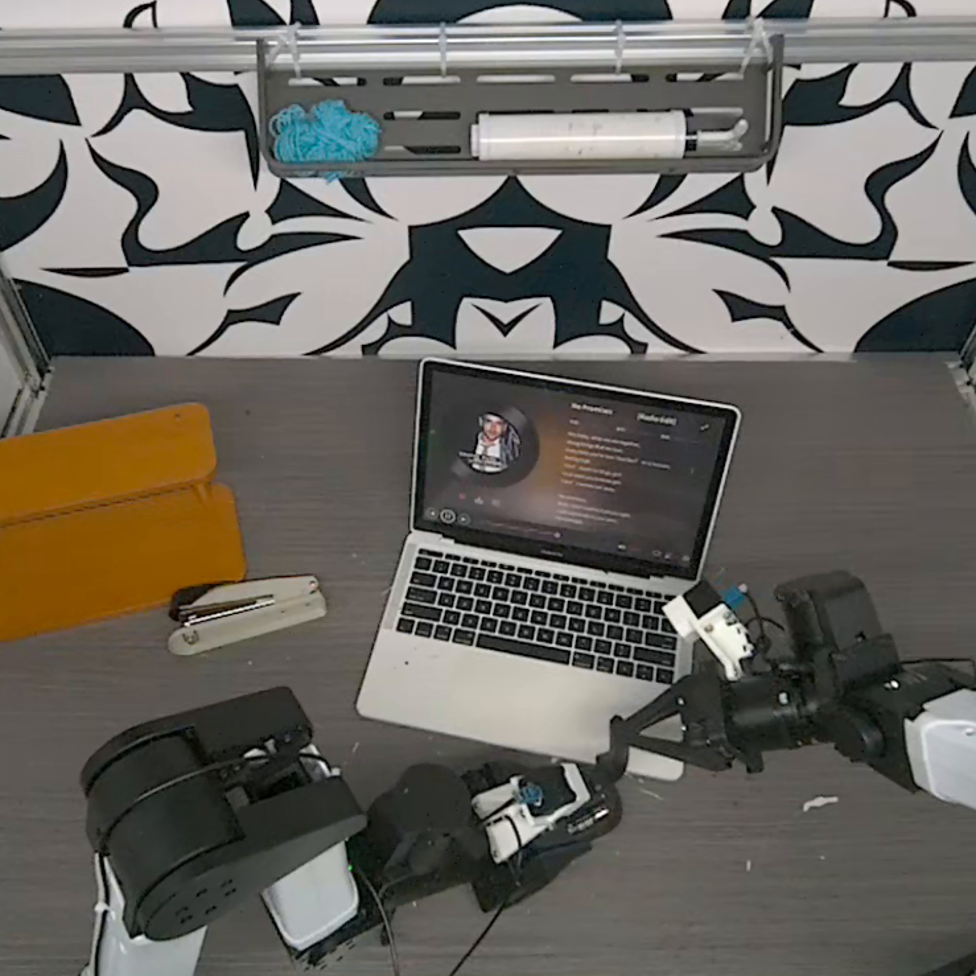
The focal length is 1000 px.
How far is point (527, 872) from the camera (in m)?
0.800
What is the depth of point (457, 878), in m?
0.776
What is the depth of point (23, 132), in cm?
102.4
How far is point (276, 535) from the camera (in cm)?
105.5
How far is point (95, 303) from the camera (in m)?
1.189
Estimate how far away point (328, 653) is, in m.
0.978
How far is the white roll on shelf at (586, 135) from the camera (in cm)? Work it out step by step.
Real size ~ 20.5 cm
Endpoints: (473, 135), (699, 135)
Apparent size = 699 - 473 = 226 px
Distance = focal length * real size / apparent size = 1000 * 20.5 / 226 = 90.7 cm
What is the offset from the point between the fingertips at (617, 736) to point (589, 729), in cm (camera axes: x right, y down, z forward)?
-0.9, 2.2, 10.3
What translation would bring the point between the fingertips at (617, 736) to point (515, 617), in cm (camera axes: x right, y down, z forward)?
-7.2, -6.9, 17.9
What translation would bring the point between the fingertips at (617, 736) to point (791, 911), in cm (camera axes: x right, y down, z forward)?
14.6, 14.8, 1.1
